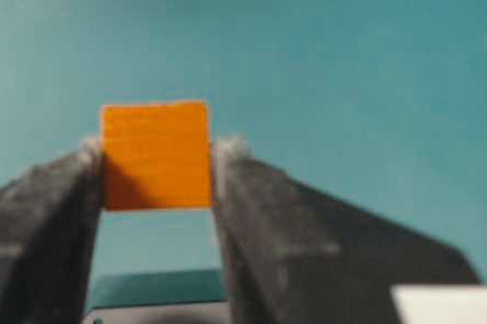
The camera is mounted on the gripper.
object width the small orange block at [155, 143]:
2.3 cm
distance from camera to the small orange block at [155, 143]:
15.5 cm
